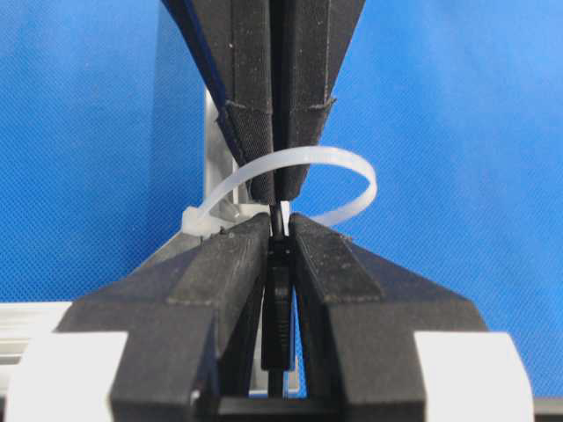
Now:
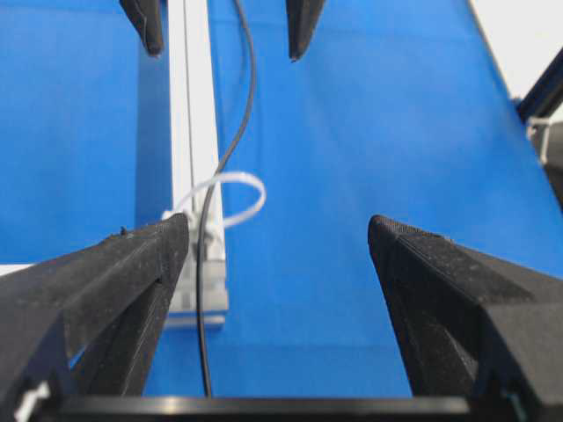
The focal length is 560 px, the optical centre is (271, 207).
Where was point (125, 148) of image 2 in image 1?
[135, 85]
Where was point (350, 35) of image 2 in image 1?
out of view
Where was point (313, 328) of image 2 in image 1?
hidden
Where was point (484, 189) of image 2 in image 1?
out of view
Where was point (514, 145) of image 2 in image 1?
out of view
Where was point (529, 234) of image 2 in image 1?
out of view
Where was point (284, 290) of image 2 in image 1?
hidden
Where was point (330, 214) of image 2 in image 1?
[467, 195]
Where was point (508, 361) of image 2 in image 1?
on the gripper
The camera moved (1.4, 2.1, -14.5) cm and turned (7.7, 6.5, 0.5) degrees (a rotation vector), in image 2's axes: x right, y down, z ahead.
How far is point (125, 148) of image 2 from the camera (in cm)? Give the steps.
Match in image 1: (135, 85)
Lens distortion: small
With the camera's turn undone = (135, 85) rotated by (-7.7, -6.5, -0.5) degrees = (68, 161)
Disparity in x = 68 - 125 = -57 px
Pixels from centre = 68 - 271 = -203 px
Depth = (focal length · move right - pixels from centre · move ahead) / disparity = (560 · 1.4 - (-203) · (-14.5)) / (-57) = (784 - 2943.5) / (-57) = -2159.5 / (-57) = 37.9 cm
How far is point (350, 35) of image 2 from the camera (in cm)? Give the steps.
Match in image 1: out of view, so can't triangulate
Estimated depth ≈ 48.9 cm
